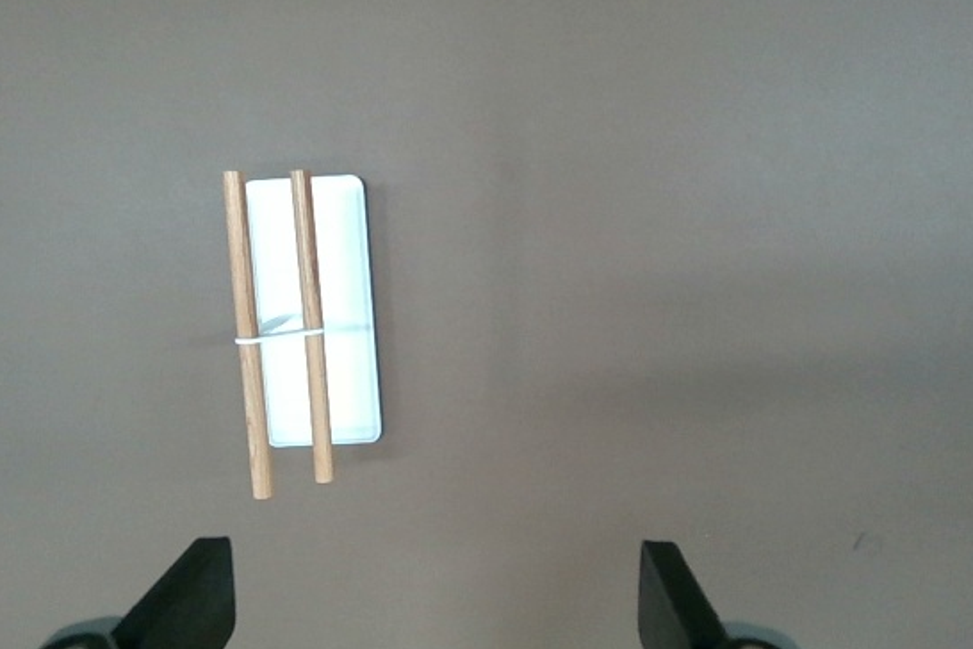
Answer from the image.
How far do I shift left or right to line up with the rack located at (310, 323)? From here, 119 mm left.
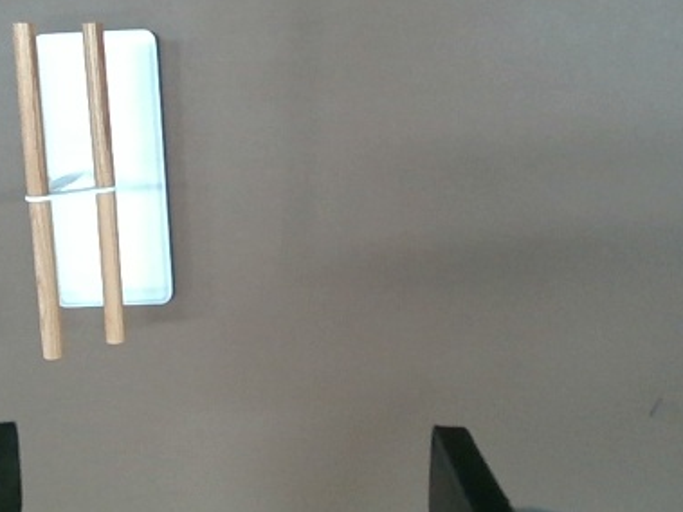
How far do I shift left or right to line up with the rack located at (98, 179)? From here, 118 mm left.
